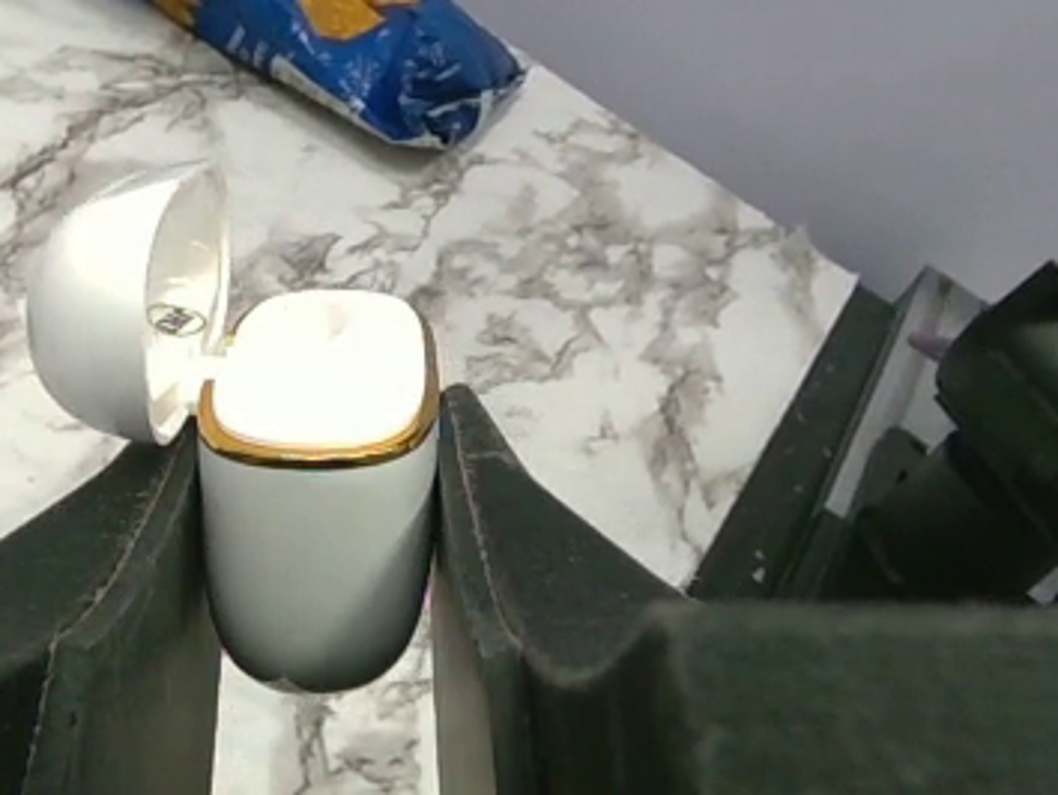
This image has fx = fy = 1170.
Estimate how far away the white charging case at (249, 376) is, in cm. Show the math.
Physical size ≈ 5.0 cm
Edge pixels: (117, 185), (417, 620)
Size in pixels = √((417 − 117)² + (620 − 185)²) = 528 px
Depth = focal length × physical size ÷ size in pixels = 1170 × 5.0 ÷ 528 = 11.1 cm
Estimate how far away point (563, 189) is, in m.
0.655
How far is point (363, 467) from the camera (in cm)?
10.1
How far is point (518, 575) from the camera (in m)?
0.086
